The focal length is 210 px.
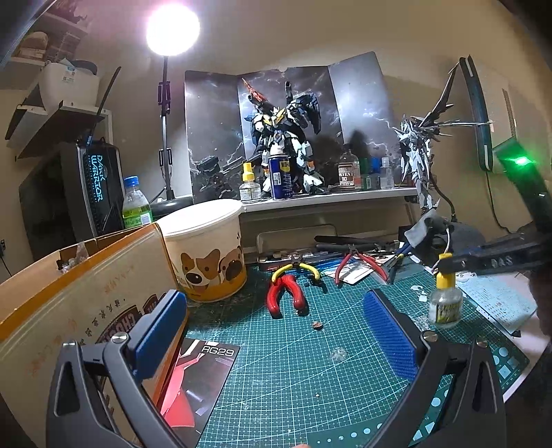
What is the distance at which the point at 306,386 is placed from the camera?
0.173 meters

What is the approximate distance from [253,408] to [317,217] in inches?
18.39

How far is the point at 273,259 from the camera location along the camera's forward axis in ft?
1.580

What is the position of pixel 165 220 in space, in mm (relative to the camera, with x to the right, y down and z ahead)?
(-204, -21, 358)

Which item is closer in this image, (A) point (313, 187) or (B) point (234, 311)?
(B) point (234, 311)

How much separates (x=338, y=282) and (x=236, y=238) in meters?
0.190

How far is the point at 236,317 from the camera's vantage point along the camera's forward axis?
306 mm

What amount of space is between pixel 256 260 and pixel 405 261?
0.336 metres

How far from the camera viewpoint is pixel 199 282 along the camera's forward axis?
0.329 meters

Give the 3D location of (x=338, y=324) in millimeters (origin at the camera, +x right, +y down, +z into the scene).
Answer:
(85, 126, 262)

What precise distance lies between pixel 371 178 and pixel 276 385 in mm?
467

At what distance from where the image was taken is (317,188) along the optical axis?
461 millimetres

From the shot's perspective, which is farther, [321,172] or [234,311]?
[321,172]

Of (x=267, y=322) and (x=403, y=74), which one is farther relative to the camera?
(x=403, y=74)

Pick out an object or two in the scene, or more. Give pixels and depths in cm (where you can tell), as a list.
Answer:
- dog-print bucket (206, 247): 30.9 cm
- shelf (328, 198): 44.1 cm
- cardboard box (79, 296)
- black booklet (200, 385): 17.8 cm

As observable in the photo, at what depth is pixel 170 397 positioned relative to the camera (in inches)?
6.14

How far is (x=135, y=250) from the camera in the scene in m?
0.200

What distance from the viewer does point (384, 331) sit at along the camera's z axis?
83 mm
